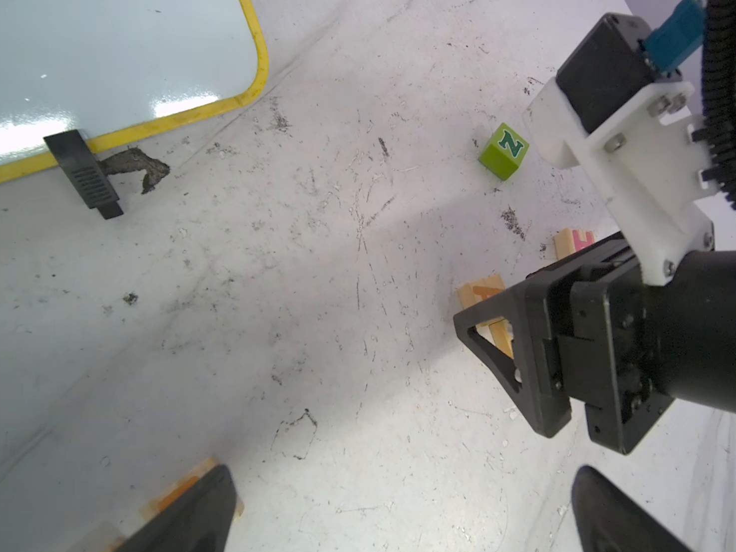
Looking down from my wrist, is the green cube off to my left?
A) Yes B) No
B

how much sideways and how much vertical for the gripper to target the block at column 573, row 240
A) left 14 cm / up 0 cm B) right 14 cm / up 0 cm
B

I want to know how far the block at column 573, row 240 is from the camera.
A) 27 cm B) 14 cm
A

